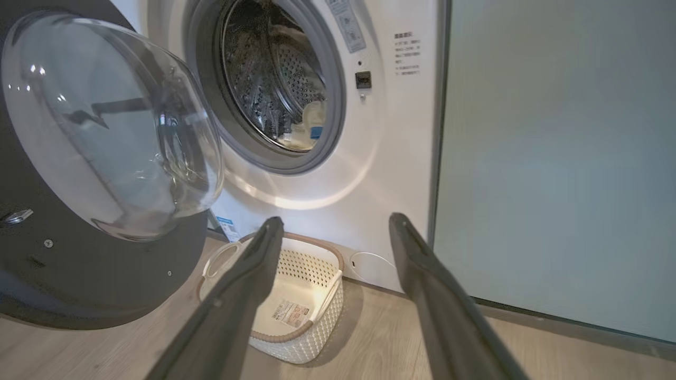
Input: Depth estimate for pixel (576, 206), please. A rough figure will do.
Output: 0.31 m
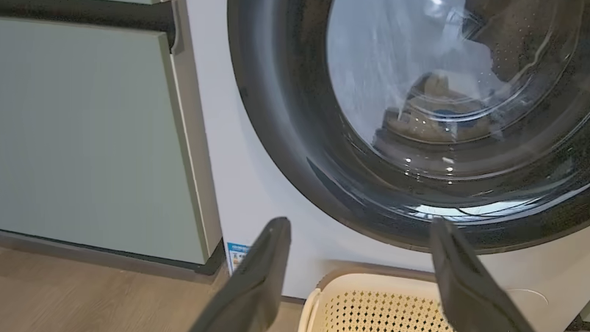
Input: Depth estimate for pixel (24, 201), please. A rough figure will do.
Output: 0.66 m
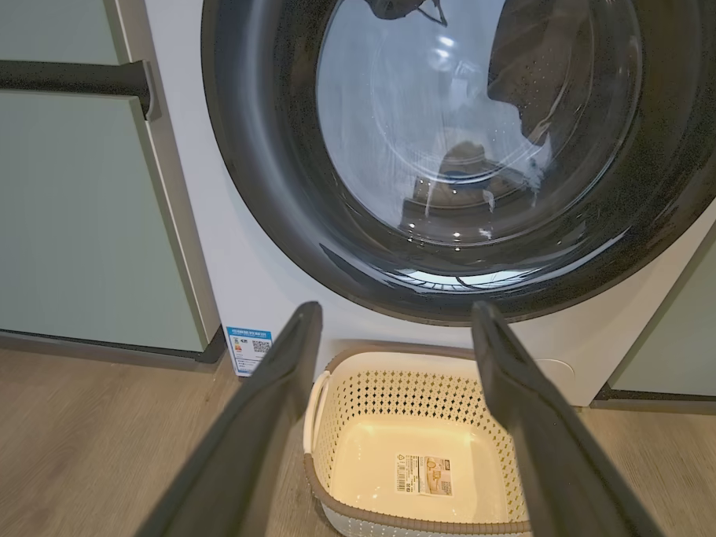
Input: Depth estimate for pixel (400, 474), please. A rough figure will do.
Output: 0.55 m
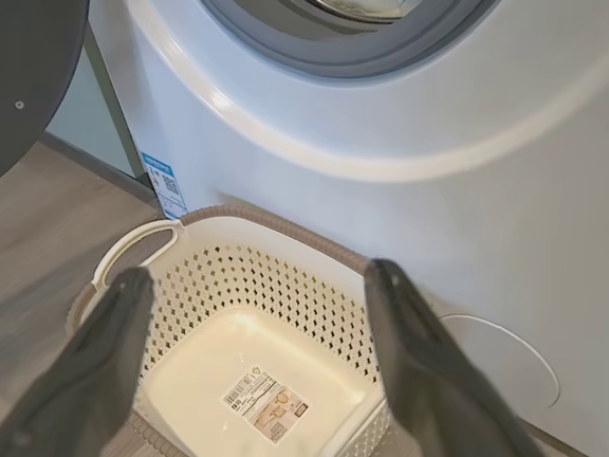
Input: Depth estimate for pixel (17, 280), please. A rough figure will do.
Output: 0.72 m
